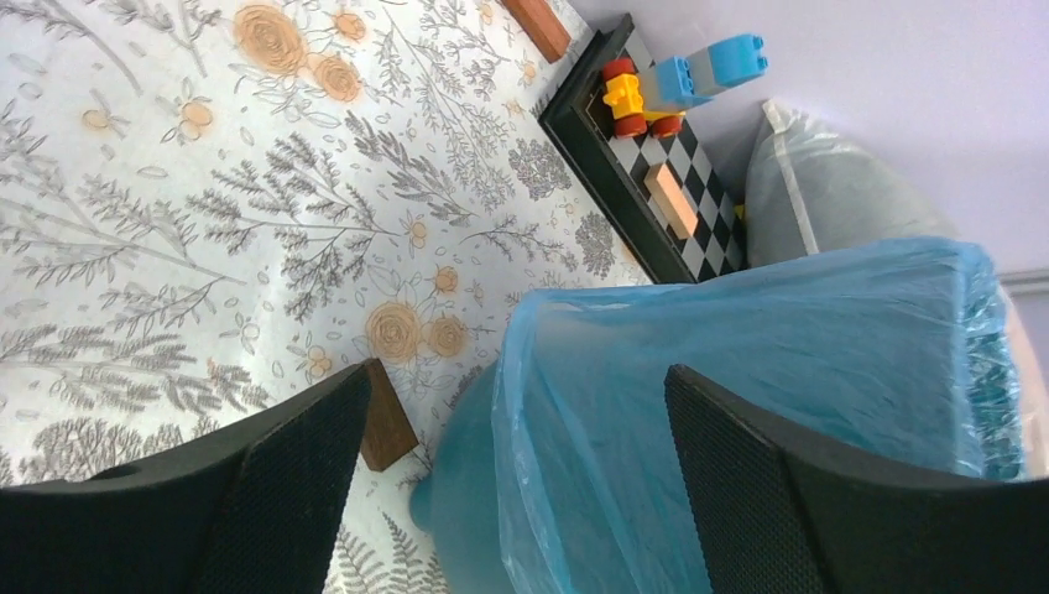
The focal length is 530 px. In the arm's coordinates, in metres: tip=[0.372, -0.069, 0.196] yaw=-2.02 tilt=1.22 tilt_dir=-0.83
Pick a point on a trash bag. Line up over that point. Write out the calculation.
Trash bag: at (835, 334)
Going straight down, the gripper lands at: (271, 383)
Error right in the image ≈ 0.085 m
Error up in the image ≈ 0.012 m
Image right, in the arm's axes = (cos(yaw), sin(yaw)) = (cos(-2.02), sin(-2.02)) = (-0.434, -0.901)
Image up, in the arm's axes = (-sin(yaw), cos(yaw)) = (0.901, -0.434)
Move = error right × image right + error up × image up = 0.085 × (-0.434, -0.901) + 0.012 × (0.901, -0.434) = (-0.026, -0.082) m
New position = tip + move = (0.372, -0.069) + (-0.026, -0.082) = (0.346, -0.151) m
Distance to move = √((-0.026)² + (-0.082)²) = 0.086 m
Lined up to begin with (within 0.02 m)? 0.086 ≥ 0.02, so no
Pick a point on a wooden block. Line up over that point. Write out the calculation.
Wooden block: at (664, 188)
Going straight down, the gripper lands at: (271, 383)
Error right in the image ≈ 0.314 m
Error up in the image ≈ 0.186 m
Image right, in the arm's axes = (cos(yaw), sin(yaw)) = (cos(-2.02), sin(-2.02)) = (-0.434, -0.901)
Image up, in the arm's axes = (-sin(yaw), cos(yaw)) = (0.901, -0.434)
Move = error right × image right + error up × image up = 0.314 × (-0.434, -0.901) + 0.186 × (0.901, -0.434) = (0.031, -0.364) m
New position = tip + move = (0.372, -0.069) + (0.031, -0.364) = (0.403, -0.433) m
Distance to move = √(0.031² + (-0.364)²) = 0.365 m
Lined up to begin with (within 0.02 m)? 0.365 ≥ 0.02, so no
